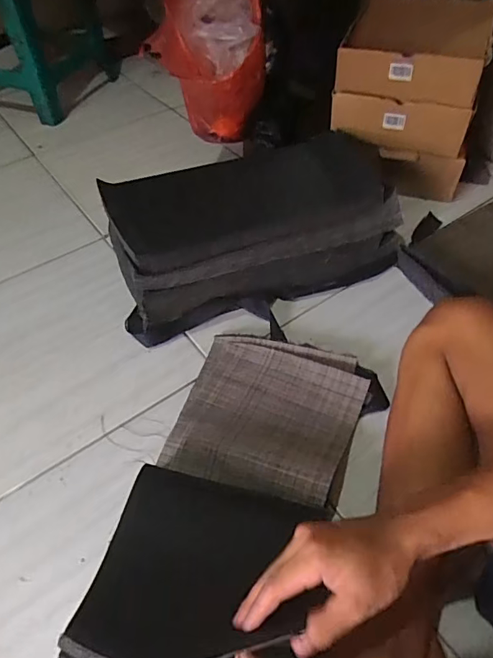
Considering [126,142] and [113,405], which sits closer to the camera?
[113,405]

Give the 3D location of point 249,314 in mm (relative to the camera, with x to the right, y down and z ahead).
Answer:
(5, -26, 821)

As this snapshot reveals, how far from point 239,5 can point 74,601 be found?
902 millimetres

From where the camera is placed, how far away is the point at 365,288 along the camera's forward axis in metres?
0.868

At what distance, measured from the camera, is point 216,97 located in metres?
0.842

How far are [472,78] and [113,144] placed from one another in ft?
2.604

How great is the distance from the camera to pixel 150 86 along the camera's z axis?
1.372m

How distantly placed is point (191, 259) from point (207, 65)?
34.6 cm

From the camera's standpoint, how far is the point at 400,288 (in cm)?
86.7

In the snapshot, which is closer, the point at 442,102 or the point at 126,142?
the point at 442,102

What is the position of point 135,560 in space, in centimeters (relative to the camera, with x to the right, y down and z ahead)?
(-11.2, 23.2, 49.5)

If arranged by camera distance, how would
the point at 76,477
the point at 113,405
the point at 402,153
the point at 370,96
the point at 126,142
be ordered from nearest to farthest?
1. the point at 76,477
2. the point at 113,405
3. the point at 370,96
4. the point at 402,153
5. the point at 126,142

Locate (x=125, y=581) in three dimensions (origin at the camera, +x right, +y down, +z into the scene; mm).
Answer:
(-117, 241, 472)

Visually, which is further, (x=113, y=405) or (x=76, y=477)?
(x=113, y=405)

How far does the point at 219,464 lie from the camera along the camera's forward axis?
0.607 meters

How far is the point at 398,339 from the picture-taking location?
30.82 inches

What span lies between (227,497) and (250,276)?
37.4 cm

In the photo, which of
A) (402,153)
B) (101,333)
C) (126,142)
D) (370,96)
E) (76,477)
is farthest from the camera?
(126,142)

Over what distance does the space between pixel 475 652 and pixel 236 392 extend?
40.3 cm

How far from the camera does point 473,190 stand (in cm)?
108.5

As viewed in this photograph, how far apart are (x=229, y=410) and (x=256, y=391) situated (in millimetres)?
52

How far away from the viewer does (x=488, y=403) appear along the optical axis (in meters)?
0.552

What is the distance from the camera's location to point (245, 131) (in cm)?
99.7
